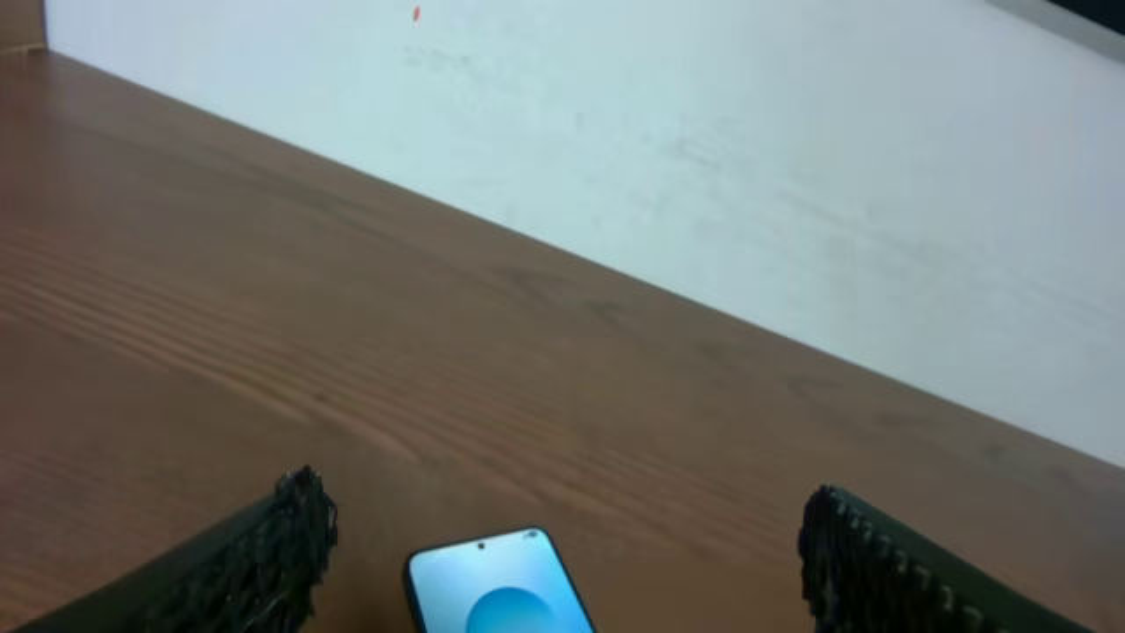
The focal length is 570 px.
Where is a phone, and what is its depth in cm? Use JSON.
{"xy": [489, 586], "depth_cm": 25.6}
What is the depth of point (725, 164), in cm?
56.5
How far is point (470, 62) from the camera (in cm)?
54.0
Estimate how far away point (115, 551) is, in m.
0.22
